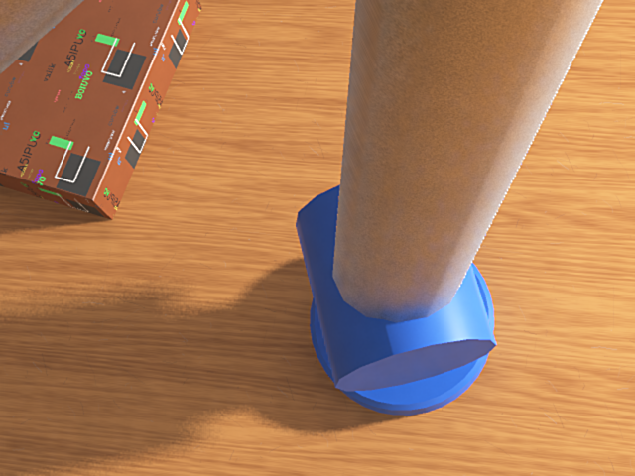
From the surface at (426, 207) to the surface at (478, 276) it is 34 cm.
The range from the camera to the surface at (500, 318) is 76 cm.
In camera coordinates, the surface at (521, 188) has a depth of 79 cm.
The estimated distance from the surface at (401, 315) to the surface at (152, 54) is 37 cm.
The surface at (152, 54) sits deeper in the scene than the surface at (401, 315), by 25 cm.
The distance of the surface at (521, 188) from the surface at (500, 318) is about 11 cm.
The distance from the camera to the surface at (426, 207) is 41 cm.
